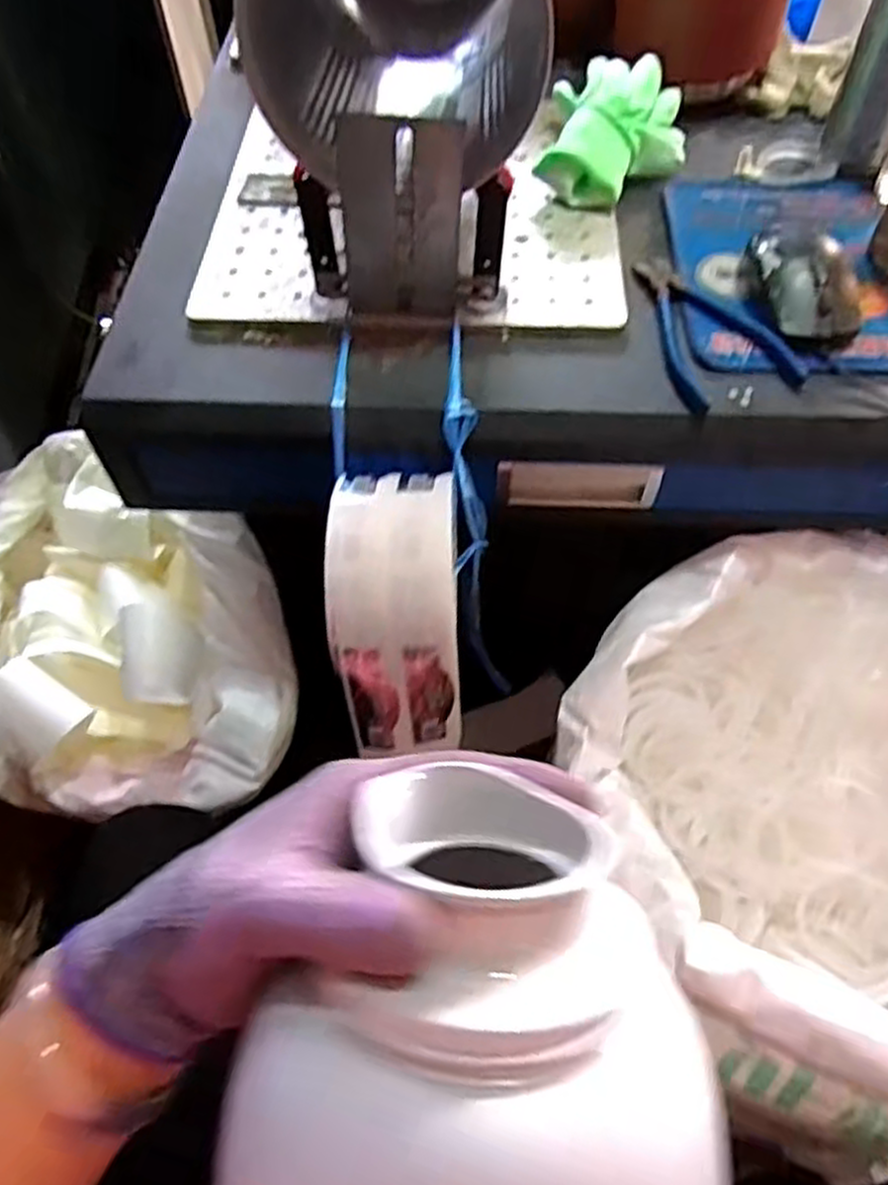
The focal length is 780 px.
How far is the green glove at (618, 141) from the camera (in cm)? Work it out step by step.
Edge pixels: (607, 57), (608, 210)
True size across the view ≈ 11.6 cm
Apparent size = sqrt((608 - 607)^2 + (210 - 57)^2) = 153 px
Distance = focal length * true size / apparent size = 780 * 11.6 / 153 = 59.1 cm
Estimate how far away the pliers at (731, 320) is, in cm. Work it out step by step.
Edge pixels: (654, 260), (706, 415)
True size across the view ≈ 10.9 cm
Apparent size = sqrt((706 - 654)^2 + (415 - 260)^2) = 163 px
Distance = focal length * true size / apparent size = 780 * 10.9 / 163 = 52.2 cm
